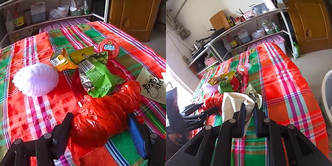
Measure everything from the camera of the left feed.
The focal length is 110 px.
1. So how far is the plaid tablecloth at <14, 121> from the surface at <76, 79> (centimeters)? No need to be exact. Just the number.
12
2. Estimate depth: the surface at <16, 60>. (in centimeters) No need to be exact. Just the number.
25
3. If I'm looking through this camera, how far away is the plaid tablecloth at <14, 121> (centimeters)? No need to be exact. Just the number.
14
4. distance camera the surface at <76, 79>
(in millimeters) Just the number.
169
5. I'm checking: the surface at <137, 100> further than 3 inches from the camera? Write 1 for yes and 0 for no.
1
